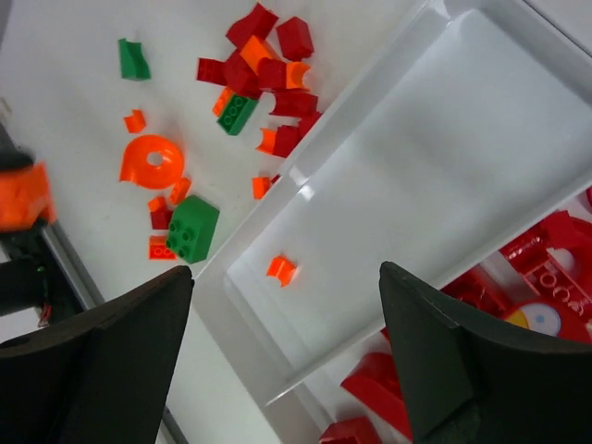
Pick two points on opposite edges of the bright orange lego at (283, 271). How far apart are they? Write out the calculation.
Physical size ≈ 1.9 cm
Edges: (271, 261), (292, 278)
Apparent size = sqrt((292 - 271)^2 + (278 - 261)^2) = 27 px
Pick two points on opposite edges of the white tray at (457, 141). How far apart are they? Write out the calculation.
Physical size ≈ 26.3 cm
Edges: (227, 357), (564, 37)
Apparent size = sqrt((564 - 227)^2 + (357 - 37)^2) = 465 px
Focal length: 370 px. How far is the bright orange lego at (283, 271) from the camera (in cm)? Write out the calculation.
Depth = focal length * physical size / apparent size = 370 * 1.9 / 27 = 26.0 cm
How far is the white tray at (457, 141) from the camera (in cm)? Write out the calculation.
Depth = focal length * physical size / apparent size = 370 * 26.3 / 465 = 20.9 cm
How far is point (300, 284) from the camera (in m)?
0.26
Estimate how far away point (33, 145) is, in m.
0.44
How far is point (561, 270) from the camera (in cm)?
16.3
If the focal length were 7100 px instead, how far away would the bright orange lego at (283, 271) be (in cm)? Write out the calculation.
Depth = focal length * physical size / apparent size = 7100 * 1.9 / 27 = 499.6 cm
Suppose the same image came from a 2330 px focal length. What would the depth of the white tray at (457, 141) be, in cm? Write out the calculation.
Depth = focal length * physical size / apparent size = 2330 * 26.3 / 465 = 131.8 cm
